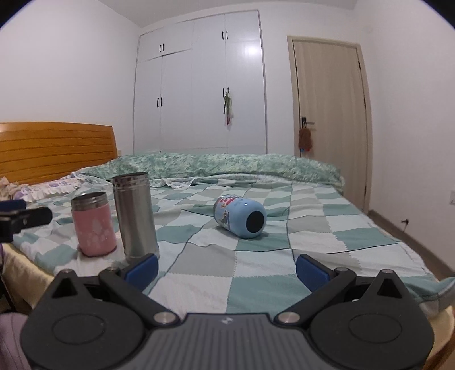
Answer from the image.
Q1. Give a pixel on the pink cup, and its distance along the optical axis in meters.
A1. x=94, y=224, 0.323 meters

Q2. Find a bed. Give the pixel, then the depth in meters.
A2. x=256, y=269, 0.295 meters

